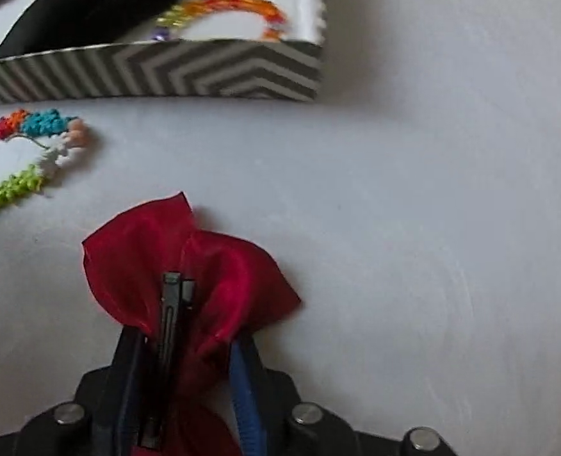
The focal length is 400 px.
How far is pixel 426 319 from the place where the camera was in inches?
5.36

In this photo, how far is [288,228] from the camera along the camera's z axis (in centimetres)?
14.7

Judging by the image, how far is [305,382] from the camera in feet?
0.41

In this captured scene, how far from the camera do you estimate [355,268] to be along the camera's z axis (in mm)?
143

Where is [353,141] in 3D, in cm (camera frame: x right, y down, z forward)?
(3.2, -3.6, 16.4)

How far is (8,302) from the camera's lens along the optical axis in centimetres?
13.0

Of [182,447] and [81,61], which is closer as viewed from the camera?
[182,447]

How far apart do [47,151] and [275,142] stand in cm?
10.1

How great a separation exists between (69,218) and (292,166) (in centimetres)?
9.5

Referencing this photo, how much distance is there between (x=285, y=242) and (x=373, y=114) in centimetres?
7.4

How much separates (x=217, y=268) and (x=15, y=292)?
3.53 inches

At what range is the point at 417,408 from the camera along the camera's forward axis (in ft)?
0.41

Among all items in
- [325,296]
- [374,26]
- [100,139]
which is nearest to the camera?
[325,296]

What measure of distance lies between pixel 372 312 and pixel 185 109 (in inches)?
4.58

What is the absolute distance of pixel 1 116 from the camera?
0.550 feet

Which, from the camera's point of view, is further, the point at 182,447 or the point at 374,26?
the point at 374,26

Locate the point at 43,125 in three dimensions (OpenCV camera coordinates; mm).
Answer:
(-111, -51, 159)

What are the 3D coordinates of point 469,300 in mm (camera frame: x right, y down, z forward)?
(75, 27, 139)

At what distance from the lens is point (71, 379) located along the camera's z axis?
12.0cm

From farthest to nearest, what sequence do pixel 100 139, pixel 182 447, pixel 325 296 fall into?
pixel 100 139, pixel 325 296, pixel 182 447

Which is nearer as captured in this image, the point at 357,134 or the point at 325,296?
the point at 325,296

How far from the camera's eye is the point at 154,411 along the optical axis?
9.8 cm

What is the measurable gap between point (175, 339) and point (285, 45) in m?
0.11
